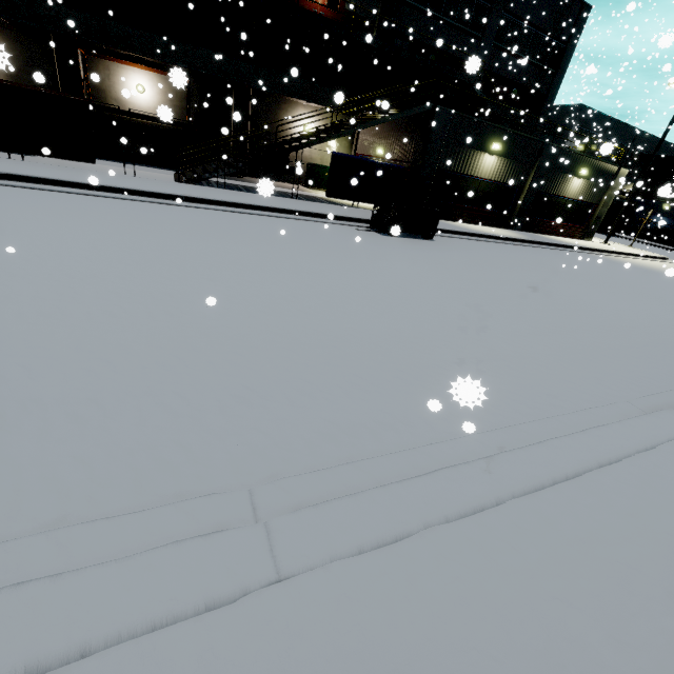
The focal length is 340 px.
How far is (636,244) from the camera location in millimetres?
35438

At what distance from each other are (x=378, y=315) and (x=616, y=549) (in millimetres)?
4069

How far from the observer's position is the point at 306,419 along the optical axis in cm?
318

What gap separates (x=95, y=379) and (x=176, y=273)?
9.92ft

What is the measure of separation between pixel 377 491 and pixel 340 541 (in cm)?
44

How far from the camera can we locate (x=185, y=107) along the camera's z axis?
18578 mm

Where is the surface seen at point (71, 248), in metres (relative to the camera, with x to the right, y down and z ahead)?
(-4.60, -1.54, 5.84)

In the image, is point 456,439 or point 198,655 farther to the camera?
point 456,439

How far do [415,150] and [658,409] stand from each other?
653 inches

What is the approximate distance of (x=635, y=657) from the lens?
1707 mm

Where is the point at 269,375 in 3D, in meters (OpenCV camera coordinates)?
(-0.74, 0.42, 3.67)

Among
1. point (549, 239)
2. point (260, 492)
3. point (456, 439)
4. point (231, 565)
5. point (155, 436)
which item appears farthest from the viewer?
point (549, 239)

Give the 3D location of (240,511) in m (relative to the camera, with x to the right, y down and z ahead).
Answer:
(-0.63, 1.14, 2.21)

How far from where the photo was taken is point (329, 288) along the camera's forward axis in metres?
6.50

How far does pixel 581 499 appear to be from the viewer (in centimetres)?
258

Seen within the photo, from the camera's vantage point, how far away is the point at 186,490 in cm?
235

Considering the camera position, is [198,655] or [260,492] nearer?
[198,655]

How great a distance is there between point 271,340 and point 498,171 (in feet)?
66.5

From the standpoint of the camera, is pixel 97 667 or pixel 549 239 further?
pixel 549 239

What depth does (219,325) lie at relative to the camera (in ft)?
14.5

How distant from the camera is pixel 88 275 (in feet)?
16.5

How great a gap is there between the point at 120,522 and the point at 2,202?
914 centimetres

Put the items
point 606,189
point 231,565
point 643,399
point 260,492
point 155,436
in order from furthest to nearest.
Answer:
point 606,189, point 643,399, point 155,436, point 260,492, point 231,565
